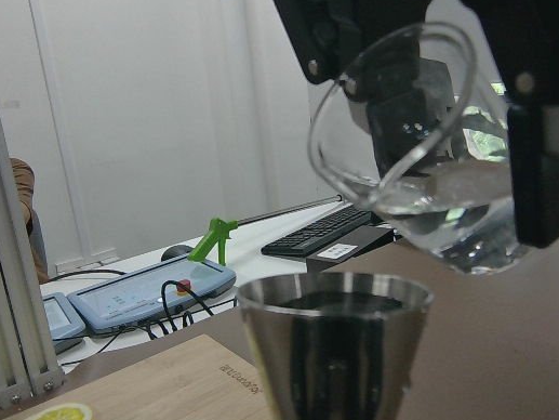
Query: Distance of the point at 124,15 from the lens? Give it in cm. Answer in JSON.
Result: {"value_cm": 249.8}
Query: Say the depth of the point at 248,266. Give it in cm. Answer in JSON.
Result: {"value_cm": 117.5}
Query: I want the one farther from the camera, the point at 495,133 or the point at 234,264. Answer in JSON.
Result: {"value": "point at 234,264"}
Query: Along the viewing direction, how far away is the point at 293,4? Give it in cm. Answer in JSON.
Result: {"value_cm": 16.1}
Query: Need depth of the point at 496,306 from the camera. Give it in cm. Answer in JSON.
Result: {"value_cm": 64.0}
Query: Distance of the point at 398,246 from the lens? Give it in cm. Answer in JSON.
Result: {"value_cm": 90.6}
